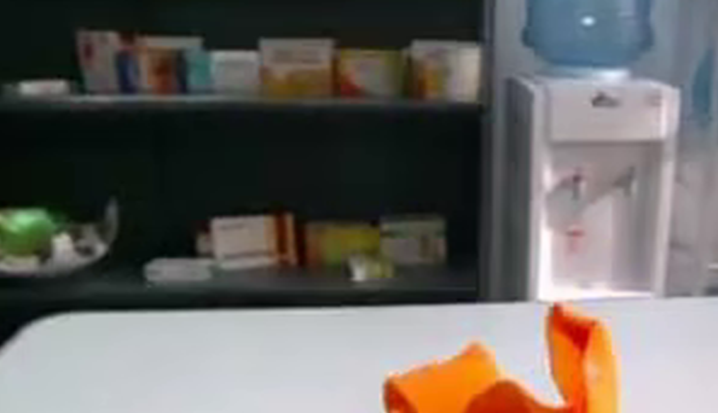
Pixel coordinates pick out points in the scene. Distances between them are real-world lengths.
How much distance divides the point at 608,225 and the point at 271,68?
773 millimetres

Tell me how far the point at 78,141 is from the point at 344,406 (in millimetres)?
1547

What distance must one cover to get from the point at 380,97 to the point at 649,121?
1.890 feet

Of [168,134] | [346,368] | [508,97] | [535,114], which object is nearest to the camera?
[346,368]

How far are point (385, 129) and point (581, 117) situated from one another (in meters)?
0.51

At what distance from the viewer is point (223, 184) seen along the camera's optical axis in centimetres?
190.9

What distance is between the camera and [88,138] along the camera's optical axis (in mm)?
1900

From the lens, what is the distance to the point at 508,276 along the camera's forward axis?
1.72 m

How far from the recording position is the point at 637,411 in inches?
18.23

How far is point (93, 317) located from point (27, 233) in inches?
45.36

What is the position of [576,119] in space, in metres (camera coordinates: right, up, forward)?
(0.412, 0.165, 1.494)

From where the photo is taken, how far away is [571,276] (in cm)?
161.1

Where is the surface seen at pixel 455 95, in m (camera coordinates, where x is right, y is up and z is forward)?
(0.197, 0.219, 1.619)

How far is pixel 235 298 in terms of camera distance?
171.6cm

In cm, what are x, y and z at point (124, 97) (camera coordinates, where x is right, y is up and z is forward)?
(-44.7, 20.5, 169.8)

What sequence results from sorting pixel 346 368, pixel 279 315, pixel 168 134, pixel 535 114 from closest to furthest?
1. pixel 346 368
2. pixel 279 315
3. pixel 535 114
4. pixel 168 134

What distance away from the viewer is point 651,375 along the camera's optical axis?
20.03 inches

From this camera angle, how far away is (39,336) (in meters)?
0.64

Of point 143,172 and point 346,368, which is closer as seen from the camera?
point 346,368

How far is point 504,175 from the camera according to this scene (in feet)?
5.72

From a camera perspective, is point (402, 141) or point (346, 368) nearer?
point (346, 368)

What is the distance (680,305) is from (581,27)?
1.04 meters

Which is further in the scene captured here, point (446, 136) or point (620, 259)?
point (446, 136)
